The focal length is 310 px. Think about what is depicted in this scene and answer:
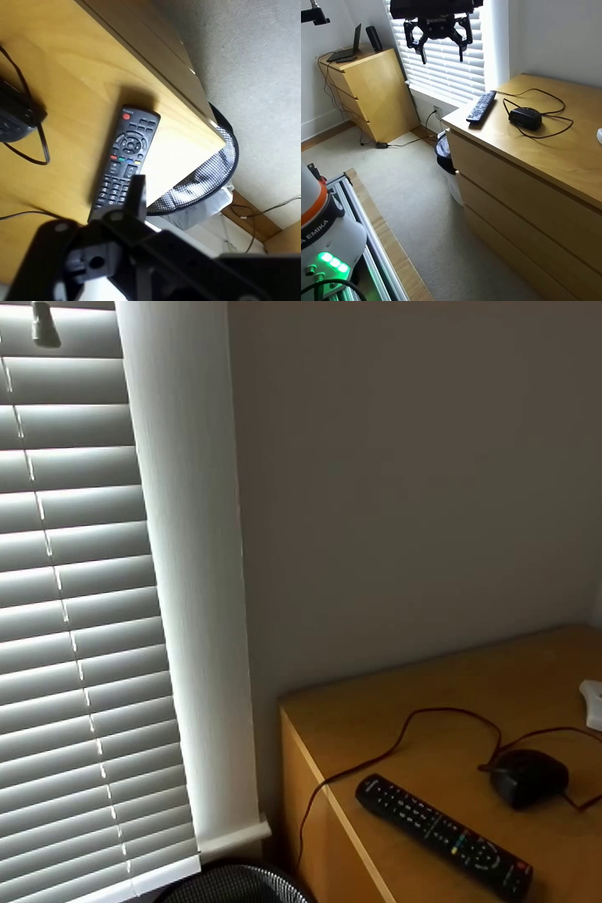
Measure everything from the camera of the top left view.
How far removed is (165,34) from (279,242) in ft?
4.46

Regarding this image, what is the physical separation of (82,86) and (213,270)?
0.33 metres

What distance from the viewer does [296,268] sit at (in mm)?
87

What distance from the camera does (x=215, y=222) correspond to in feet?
4.68

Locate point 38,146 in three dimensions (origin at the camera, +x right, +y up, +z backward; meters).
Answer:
(-0.148, 0.006, -0.416)

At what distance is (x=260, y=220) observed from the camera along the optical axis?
1.57m

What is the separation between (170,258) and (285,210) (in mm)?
1643

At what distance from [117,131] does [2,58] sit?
14.9 cm

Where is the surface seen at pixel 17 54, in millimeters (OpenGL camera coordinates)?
(-147, 107, -350)

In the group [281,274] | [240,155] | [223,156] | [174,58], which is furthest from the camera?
[240,155]

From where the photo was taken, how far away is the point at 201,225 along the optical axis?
4.341 ft

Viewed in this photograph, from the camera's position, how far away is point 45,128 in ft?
1.32

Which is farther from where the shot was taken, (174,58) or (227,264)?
(174,58)

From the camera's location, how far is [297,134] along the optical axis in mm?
1281

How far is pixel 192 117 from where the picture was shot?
1.304 ft

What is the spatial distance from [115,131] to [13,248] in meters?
0.30

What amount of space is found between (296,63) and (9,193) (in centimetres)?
105.7

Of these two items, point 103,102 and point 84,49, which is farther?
point 103,102

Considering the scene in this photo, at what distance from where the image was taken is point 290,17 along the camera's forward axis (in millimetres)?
1015

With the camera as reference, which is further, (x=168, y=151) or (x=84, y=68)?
(x=168, y=151)

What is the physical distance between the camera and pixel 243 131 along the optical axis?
1273mm

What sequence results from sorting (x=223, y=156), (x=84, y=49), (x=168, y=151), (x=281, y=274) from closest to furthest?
(x=281, y=274)
(x=84, y=49)
(x=168, y=151)
(x=223, y=156)

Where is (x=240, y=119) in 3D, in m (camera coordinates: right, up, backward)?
(0.368, 0.128, -1.238)
